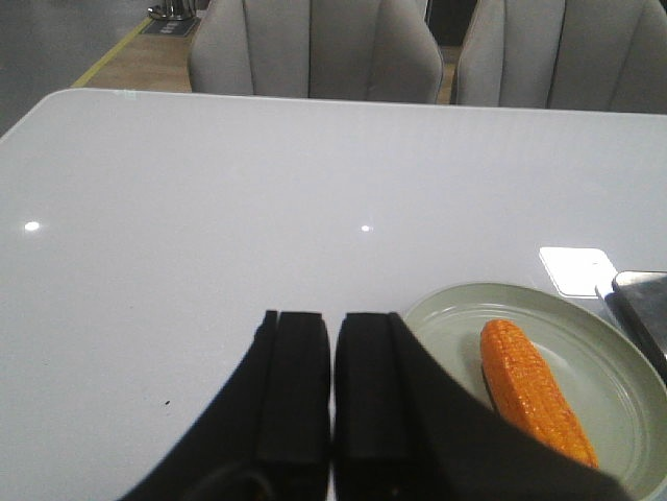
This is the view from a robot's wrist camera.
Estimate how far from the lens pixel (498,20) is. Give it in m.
Roughly 1.061 meters.
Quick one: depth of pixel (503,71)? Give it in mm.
It's 1106 millimeters away.
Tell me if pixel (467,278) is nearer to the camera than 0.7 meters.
Yes
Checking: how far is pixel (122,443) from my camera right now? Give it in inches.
It's about 13.6 inches away.
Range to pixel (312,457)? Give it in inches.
Depth: 2.8 inches.
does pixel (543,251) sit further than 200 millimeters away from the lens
Yes
